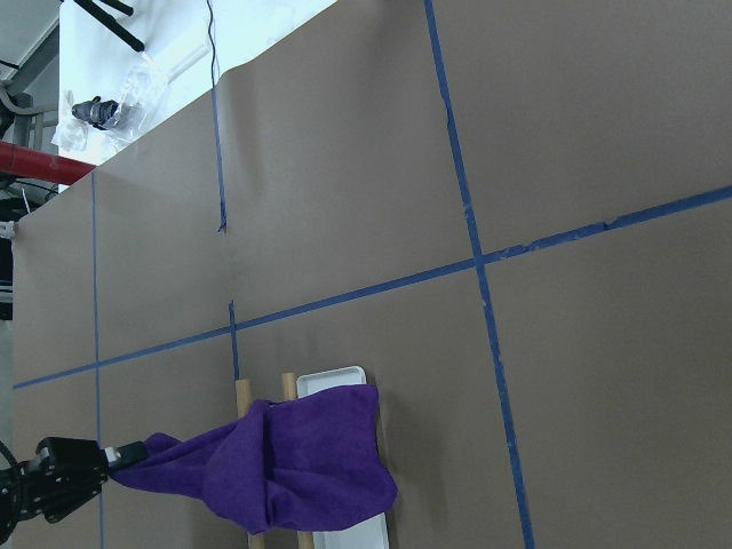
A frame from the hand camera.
Which of these two is further from the camera: the surface at (716, 124), the surface at (349, 348)? Reply in plain English.
Answer:
Measured from the camera, the farther of the surface at (716, 124) and the surface at (349, 348) is the surface at (349, 348).
Estimate the distance that separates the surface at (170, 451) and the surface at (349, 348). Reply in plain English.
Answer:
Measured in 3D, the distance from the surface at (170, 451) to the surface at (349, 348) is 229 millimetres.
Depth estimate for the surface at (28, 348), please. Reply in plain English.
Answer:
The surface at (28, 348) lies at roughly 1215 millimetres from the camera.
For the log: distance between the surface at (715, 53) and the surface at (162, 528)? Reply in plain English.
Answer:
Measured point to point, the surface at (715, 53) and the surface at (162, 528) are 947 millimetres apart.
Range to the surface at (715, 53)? Reply in plain English.
Answer:
In camera coordinates, the surface at (715, 53) has a depth of 445 millimetres.
Order the surface at (170, 451) and the surface at (162, 528) by distance to the camera: which is closest? Reply in plain English.
Answer:
Of the surface at (170, 451) and the surface at (162, 528), the shallower in depth is the surface at (170, 451).
